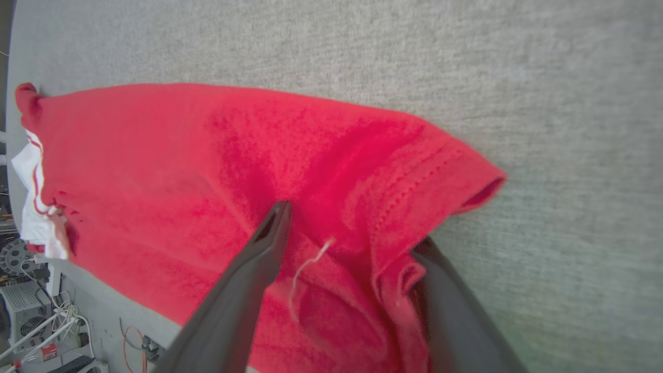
Q: What depth does the camera see the red hem @ (414, 207) at?
A: I'd estimate 82 millimetres.
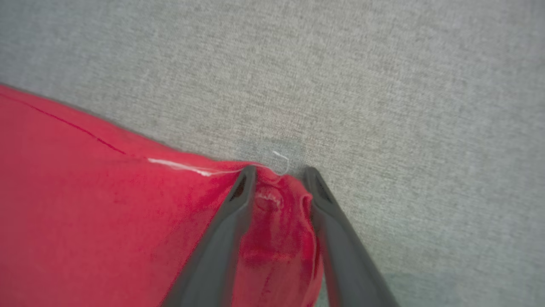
Q: What depth does the camera see the surface at (193, 126) at?
A: I'd estimate 100 millimetres.
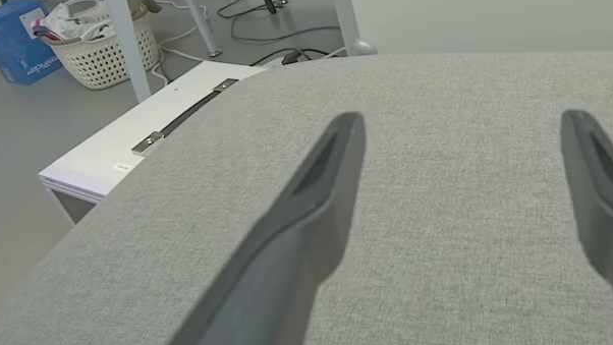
Q: What depth does the camera see the surface at (416, 70) at?
A: I'd estimate 408 millimetres.
